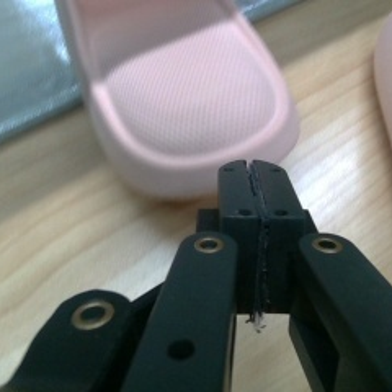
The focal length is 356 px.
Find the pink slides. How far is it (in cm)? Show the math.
Location: (192, 107)
Edge pixels: (91, 110), (272, 55)
Apparent size = √((272 - 91)² + (110 - 55)²) = 189 px
True size ≈ 8.5 cm
Distance from the camera = focal length × true size / apparent size = 356 × 8.5 / 189 = 16.0 cm
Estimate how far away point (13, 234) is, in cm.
16.7
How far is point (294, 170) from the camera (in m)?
0.185
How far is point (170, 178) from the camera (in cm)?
13.9
